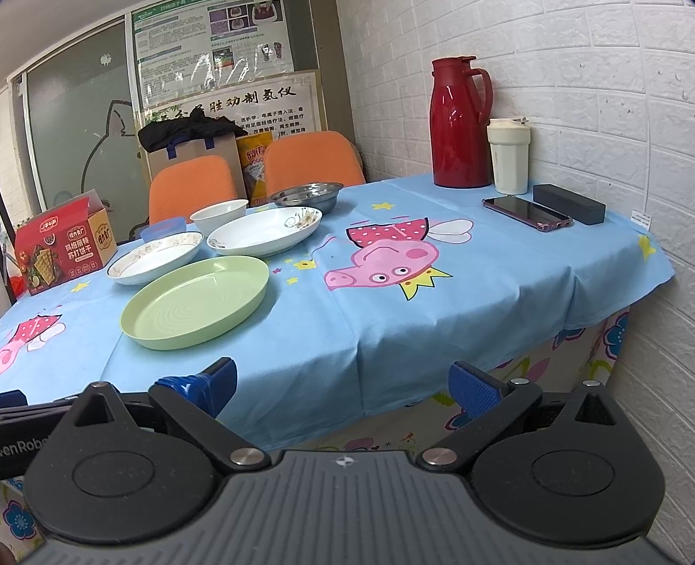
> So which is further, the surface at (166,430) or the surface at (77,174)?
the surface at (77,174)
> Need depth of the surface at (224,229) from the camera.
0.518 m
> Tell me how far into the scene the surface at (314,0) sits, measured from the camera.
1.221 m
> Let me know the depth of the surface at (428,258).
0.377 m
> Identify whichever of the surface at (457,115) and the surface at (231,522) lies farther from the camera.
the surface at (457,115)
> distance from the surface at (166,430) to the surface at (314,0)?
1.885 m
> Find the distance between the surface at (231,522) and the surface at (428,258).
0.364 m
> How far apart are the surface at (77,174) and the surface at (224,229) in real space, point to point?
1.569 m
